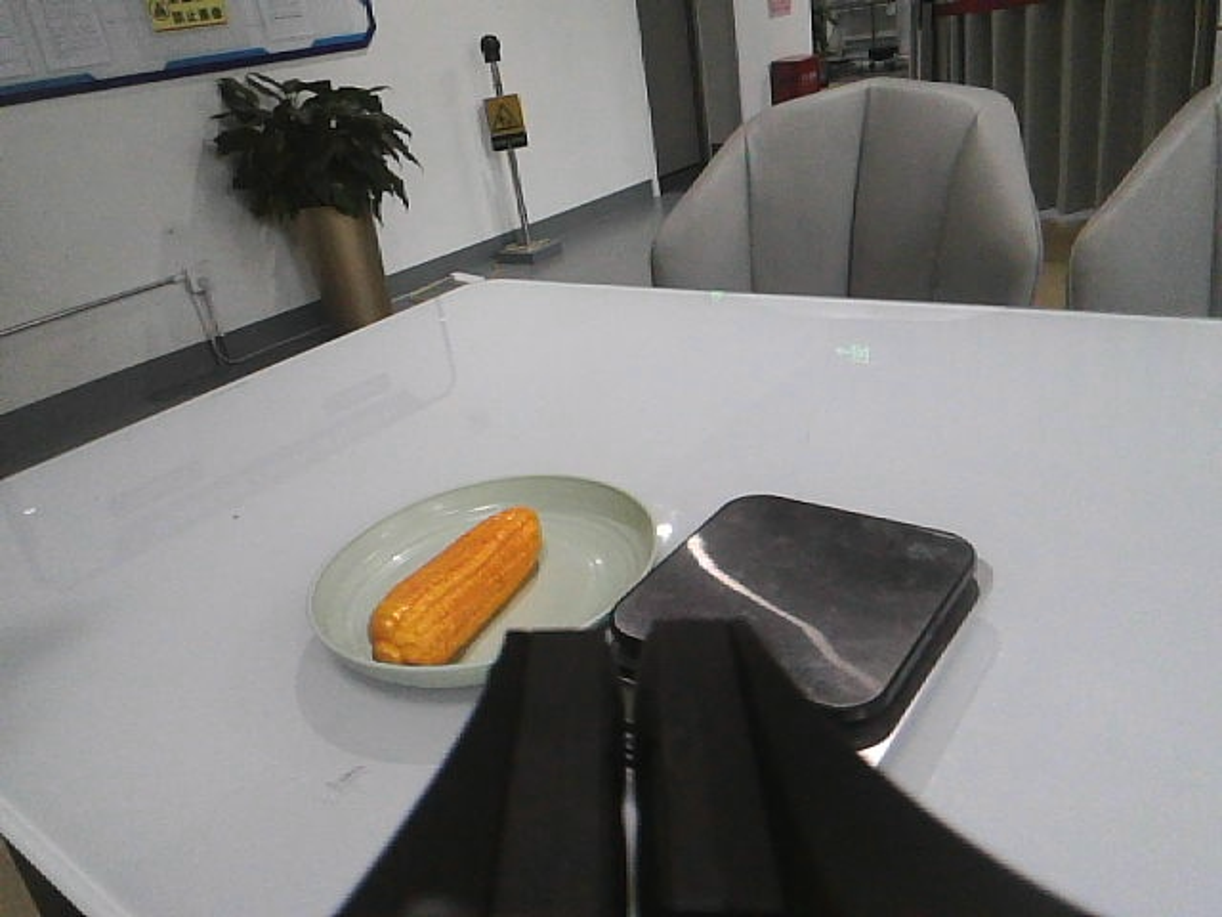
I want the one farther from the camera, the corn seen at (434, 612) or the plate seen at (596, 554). The plate.
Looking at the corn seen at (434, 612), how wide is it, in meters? 0.045 meters.
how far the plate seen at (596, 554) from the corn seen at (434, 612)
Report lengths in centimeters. 12.0 centimeters.
